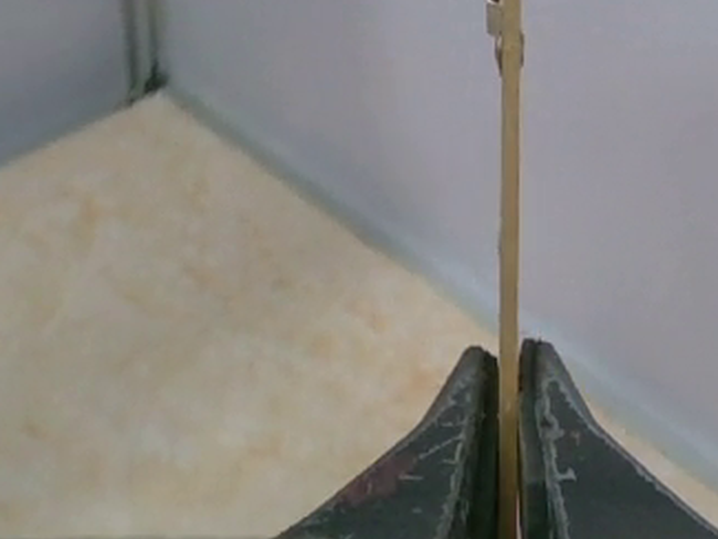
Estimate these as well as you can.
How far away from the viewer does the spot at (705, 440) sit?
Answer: 75.2 centimetres
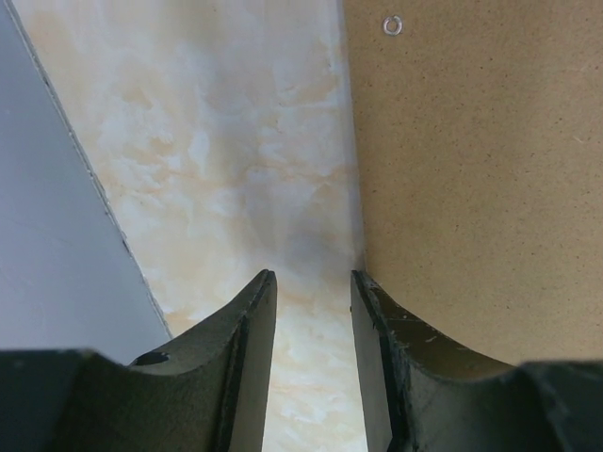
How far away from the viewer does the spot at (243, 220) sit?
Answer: 15.5 centimetres
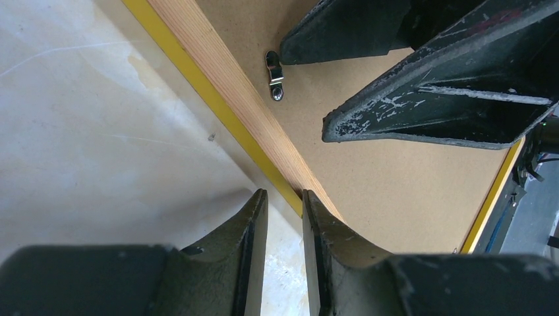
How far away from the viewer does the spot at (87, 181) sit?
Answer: 10.5 centimetres
